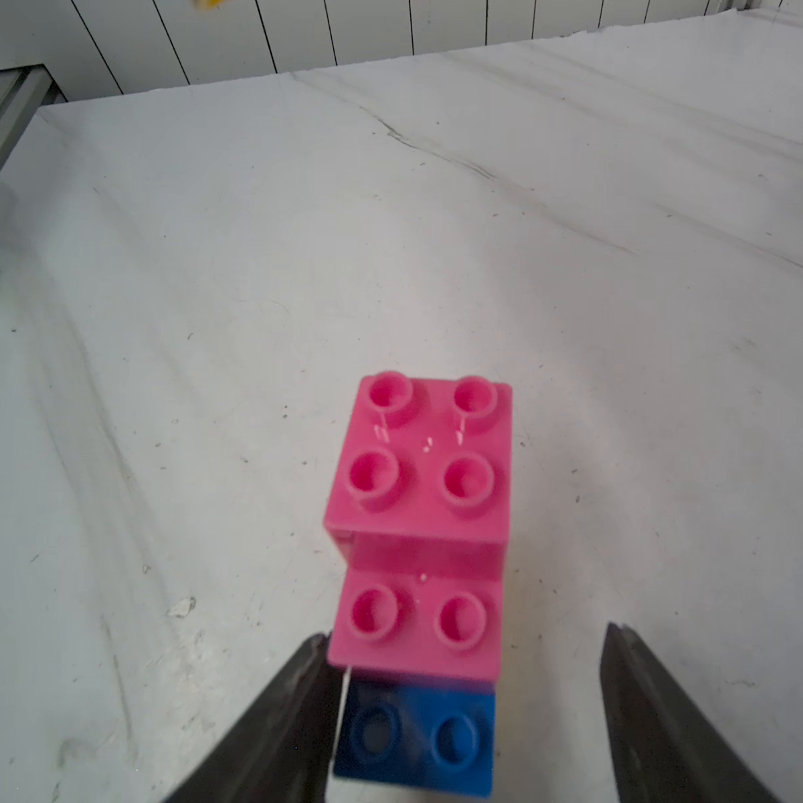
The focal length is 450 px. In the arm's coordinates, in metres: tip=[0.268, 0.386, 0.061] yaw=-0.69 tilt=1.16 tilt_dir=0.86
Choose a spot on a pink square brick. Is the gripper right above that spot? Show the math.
Pink square brick: pixel (416, 511)
Where the gripper would land: (470, 658)
Offset right in the picture ~ -0.011 m
Offset up in the picture ~ 0.015 m
Picture right, in the arm's axes = (cos(yaw), sin(yaw)) = (cos(-0.69), sin(-0.69)) = (0.771, -0.637)
Picture up, in the arm's axes = (-sin(yaw), cos(yaw)) = (0.637, 0.771)
Move = offset right * picture right + offset up * picture up = -0.011 * (0.771, -0.637) + 0.015 * (0.637, 0.771) = (0.001, 0.019) m
New position = tip + move = (0.268, 0.386) + (0.001, 0.019) = (0.269, 0.405) m
Length of the move = sqrt(0.001**2 + 0.019**2) = 0.019 m
Lined up (within 0.02 m)? 0.019 < 0.02, so yes
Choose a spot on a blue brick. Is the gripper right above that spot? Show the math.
Blue brick: pixel (416, 734)
Where the gripper would land: (470, 658)
Offset right in the picture ~ -0.010 m
Offset up in the picture ~ -0.013 m
Picture right, in the arm's axes = (cos(yaw), sin(yaw)) = (cos(-0.69), sin(-0.69)) = (0.771, -0.637)
Picture up, in the arm's axes = (-sin(yaw), cos(yaw)) = (0.637, 0.771)
Move = offset right * picture right + offset up * picture up = -0.010 * (0.771, -0.637) + (-0.013) * (0.637, 0.771) = (-0.016, -0.004) m
New position = tip + move = (0.268, 0.386) + (-0.016, -0.004) = (0.252, 0.382) m
Length of the move = sqrt((-0.016)**2 + (-0.004)**2) = 0.016 m
Lined up (within 0.02 m)? 0.016 < 0.02, so yes
